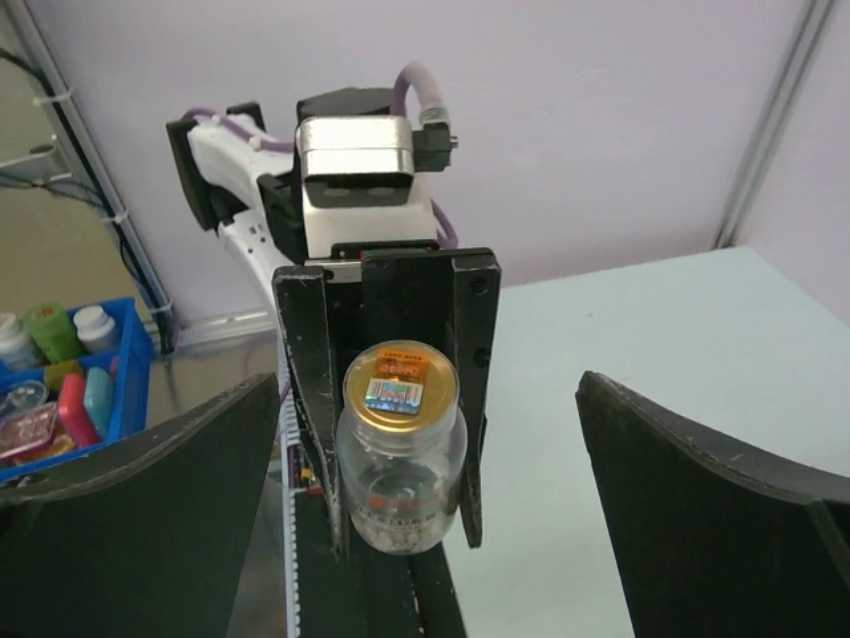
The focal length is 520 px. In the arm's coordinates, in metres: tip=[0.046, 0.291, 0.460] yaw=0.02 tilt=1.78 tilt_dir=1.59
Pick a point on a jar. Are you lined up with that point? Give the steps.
Jar: at (403, 425)
Spot straight below the gripper: (436, 506)
Error right in the picture ≈ -0.010 m
Error up in the picture ≈ 0.007 m
Picture right, in the arm's axes = (cos(yaw), sin(yaw)) = (cos(0.02), sin(0.02)) = (1.000, 0.020)
Picture up, in the arm's axes = (-sin(yaw), cos(yaw)) = (-0.020, 1.000)
Move = error right × picture right + error up × picture up = -0.010 × (1.000, 0.020) + 0.007 × (-0.020, 1.000) = (-0.010, 0.007) m
New position = tip + move = (0.046, 0.291) + (-0.010, 0.007) = (0.036, 0.298) m
Distance to move = √((-0.010)² + 0.007²) = 0.012 m
Lined up (within 0.02 m)? 0.012 < 0.02, so yes
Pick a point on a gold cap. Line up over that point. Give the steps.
Gold cap: at (441, 379)
Spot straight below the gripper: (436, 506)
Error right in the picture ≈ 0.003 m
Error up in the picture ≈ 0.025 m
Picture right, in the arm's axes = (cos(yaw), sin(yaw)) = (cos(0.02), sin(0.02)) = (1.000, 0.020)
Picture up, in the arm's axes = (-sin(yaw), cos(yaw)) = (-0.020, 1.000)
Move = error right × picture right + error up × picture up = 0.003 × (1.000, 0.020) + 0.025 × (-0.020, 1.000) = (0.003, 0.025) m
New position = tip + move = (0.046, 0.291) + (0.003, 0.025) = (0.049, 0.316) m
Distance to move = √(0.003² + 0.025²) = 0.025 m
Lined up before moving (within 0.02 m)? 0.025 ≥ 0.02, so no
